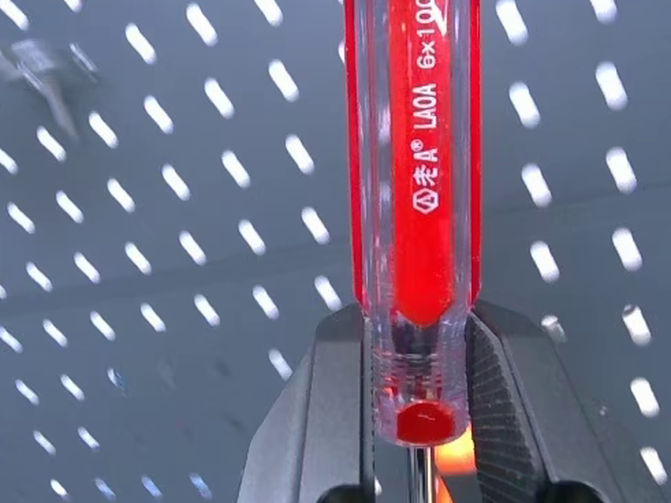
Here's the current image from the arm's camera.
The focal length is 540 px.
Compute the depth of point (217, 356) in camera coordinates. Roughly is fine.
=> Looks like 17 centimetres.
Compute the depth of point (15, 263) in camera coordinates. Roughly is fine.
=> Looks like 19 centimetres.
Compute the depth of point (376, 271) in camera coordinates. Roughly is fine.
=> Looks like 9 centimetres.
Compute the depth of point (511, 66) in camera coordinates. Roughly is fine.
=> Looks like 14 centimetres.
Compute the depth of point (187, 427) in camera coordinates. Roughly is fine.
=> Looks like 18 centimetres.
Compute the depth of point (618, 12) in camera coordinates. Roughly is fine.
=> Looks like 13 centimetres.
